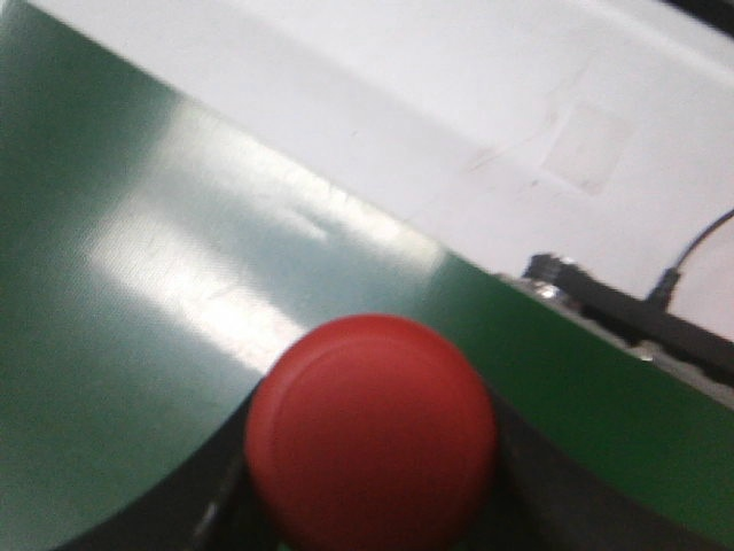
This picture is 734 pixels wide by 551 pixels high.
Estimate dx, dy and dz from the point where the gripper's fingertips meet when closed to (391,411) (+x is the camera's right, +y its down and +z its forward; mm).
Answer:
(2, -11, -39)

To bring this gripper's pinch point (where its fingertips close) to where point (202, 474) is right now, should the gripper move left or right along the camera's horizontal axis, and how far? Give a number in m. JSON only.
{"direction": "left", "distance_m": 0.024}

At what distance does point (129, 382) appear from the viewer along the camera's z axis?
17.7 centimetres

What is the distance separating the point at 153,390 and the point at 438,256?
100mm

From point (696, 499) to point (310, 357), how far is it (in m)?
0.147

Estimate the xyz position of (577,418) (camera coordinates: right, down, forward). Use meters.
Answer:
(0.064, 0.048, 0.174)

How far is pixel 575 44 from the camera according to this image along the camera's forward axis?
288 millimetres

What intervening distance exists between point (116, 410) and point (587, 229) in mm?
210

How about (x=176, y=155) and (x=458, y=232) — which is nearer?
(x=176, y=155)

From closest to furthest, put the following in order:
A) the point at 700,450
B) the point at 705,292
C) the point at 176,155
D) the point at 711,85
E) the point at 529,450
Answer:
the point at 529,450
the point at 700,450
the point at 176,155
the point at 705,292
the point at 711,85

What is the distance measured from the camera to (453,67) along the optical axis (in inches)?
11.14

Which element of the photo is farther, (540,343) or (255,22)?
(255,22)

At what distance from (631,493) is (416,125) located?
18.1 centimetres

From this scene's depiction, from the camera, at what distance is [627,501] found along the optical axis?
0.226ft

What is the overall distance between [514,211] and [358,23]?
0.410 feet

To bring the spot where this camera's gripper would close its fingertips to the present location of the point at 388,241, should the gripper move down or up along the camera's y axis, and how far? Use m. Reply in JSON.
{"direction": "up", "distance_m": 0.039}

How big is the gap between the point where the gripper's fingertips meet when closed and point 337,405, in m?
0.040

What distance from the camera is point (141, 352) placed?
0.179 m

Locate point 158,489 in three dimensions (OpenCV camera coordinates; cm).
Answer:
(-2.8, 3.0, 7.5)

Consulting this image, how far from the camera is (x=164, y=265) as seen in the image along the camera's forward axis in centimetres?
18.5

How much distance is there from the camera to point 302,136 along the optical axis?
0.893 feet

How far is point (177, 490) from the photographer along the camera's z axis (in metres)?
0.074

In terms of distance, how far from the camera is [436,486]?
7.5cm

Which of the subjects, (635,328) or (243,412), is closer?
(243,412)

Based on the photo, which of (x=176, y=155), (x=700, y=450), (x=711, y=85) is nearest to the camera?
(x=700, y=450)

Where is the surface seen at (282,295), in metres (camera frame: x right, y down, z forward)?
(-0.029, 0.010, 0.183)

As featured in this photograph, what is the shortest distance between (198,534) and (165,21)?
27.9 centimetres
